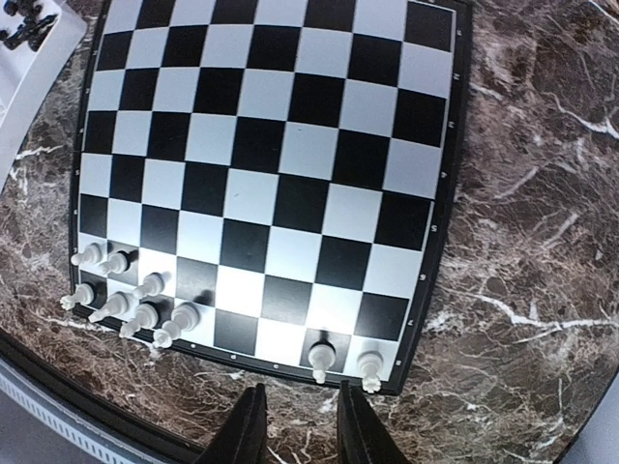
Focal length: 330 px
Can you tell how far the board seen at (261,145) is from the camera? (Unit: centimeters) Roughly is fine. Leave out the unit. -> 20
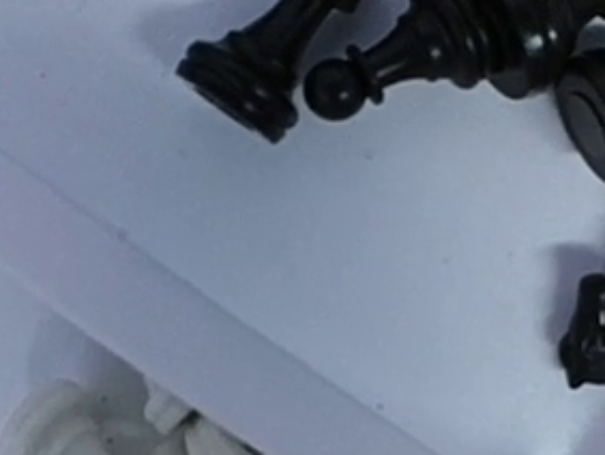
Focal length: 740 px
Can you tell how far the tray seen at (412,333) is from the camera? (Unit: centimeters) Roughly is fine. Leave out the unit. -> 11
